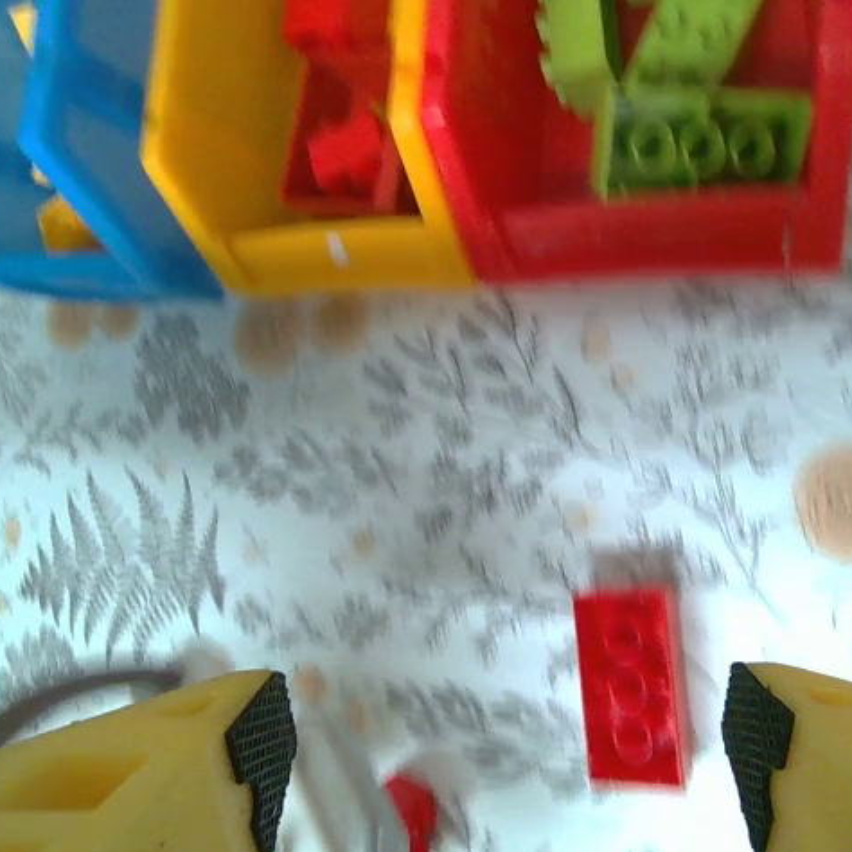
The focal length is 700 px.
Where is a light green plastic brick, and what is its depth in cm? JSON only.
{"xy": [576, 27], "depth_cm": 24.1}
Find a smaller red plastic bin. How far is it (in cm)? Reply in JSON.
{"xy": [513, 153], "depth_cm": 24.3}
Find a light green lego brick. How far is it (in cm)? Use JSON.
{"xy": [692, 40], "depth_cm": 23.6}
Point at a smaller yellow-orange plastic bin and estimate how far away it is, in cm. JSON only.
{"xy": [229, 76], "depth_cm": 28.1}
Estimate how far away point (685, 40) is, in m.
0.237
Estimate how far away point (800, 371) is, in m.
0.236
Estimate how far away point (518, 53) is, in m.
0.243
